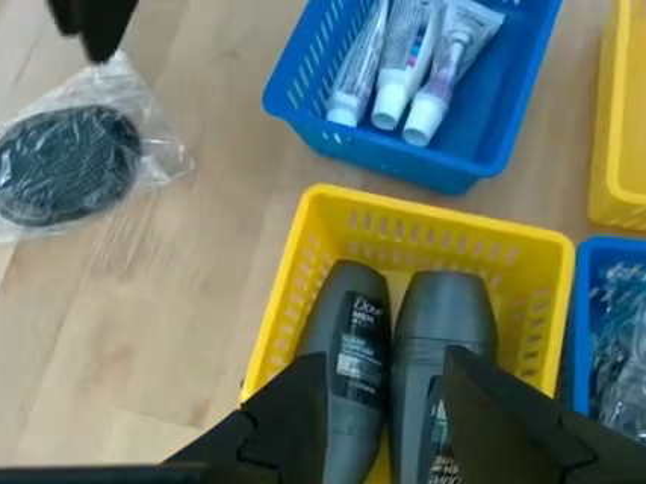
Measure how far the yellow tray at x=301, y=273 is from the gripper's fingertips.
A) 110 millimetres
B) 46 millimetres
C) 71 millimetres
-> A
